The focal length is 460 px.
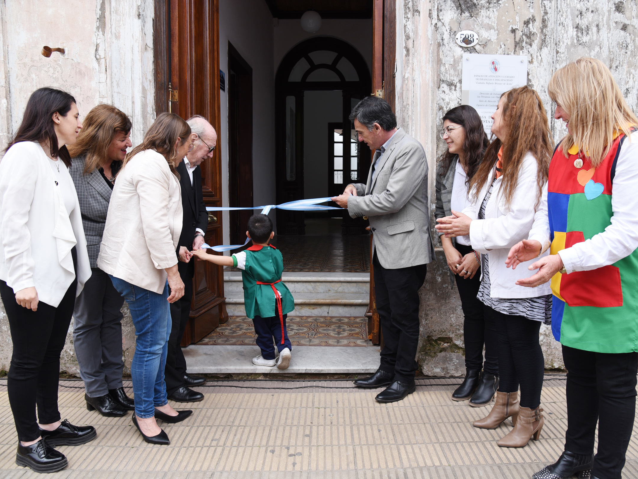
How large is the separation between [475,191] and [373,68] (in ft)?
4.95

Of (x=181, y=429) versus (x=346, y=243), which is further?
(x=346, y=243)

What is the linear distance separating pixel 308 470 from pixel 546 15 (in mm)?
3332

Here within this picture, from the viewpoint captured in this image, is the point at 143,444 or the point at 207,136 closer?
the point at 143,444

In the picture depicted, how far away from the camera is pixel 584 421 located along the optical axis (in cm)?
198

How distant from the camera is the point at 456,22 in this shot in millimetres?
3263

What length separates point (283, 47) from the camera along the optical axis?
9772 millimetres

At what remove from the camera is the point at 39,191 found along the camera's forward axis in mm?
2115

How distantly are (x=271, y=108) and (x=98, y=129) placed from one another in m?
7.17

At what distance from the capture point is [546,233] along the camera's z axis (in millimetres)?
2043

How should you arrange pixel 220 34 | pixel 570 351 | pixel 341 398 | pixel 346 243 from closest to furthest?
pixel 570 351, pixel 341 398, pixel 220 34, pixel 346 243

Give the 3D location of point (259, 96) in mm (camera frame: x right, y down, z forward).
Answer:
(-1050, -2524, 8232)

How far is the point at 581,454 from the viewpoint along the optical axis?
6.58 feet

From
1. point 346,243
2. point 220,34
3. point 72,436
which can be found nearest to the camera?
point 72,436

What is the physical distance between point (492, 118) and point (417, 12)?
3.58 ft

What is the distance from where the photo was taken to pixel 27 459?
2.21m

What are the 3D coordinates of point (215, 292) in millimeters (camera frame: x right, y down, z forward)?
(-949, 484, 4291)

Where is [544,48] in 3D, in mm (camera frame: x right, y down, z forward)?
(1607, -1362, 3263)

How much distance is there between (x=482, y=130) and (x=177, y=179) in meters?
1.82

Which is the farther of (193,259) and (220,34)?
(220,34)

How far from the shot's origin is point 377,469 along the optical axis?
7.21 ft

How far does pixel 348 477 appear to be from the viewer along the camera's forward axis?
7.02ft

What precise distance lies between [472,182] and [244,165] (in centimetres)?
519
